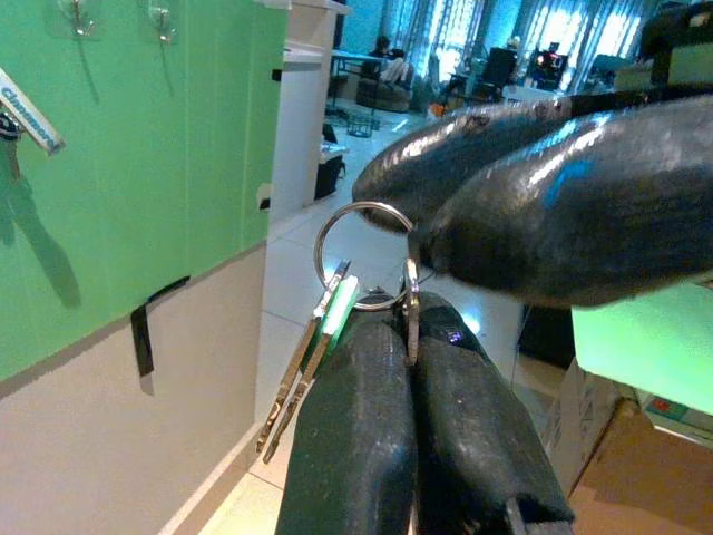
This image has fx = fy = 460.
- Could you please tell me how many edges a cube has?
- A cube has twelve edges.
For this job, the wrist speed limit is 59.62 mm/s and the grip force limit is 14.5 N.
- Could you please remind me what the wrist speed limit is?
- It is 59.62 mm/s.
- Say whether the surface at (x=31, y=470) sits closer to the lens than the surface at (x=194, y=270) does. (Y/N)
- Y.
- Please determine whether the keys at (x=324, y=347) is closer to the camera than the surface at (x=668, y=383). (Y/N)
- Y.
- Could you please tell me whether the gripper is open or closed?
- The gripper looks closed, with its dark fingertips pinching a metal ring.
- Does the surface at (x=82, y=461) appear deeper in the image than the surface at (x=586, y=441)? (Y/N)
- N.
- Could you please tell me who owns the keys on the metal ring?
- I'm sorry, but I can't tell who owns the keys from a photo.
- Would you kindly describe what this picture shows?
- Dark gripper fingers hold a metal ring with keys beside a green panel with hooks, with a tiled room, furniture and curtained windows in the background.
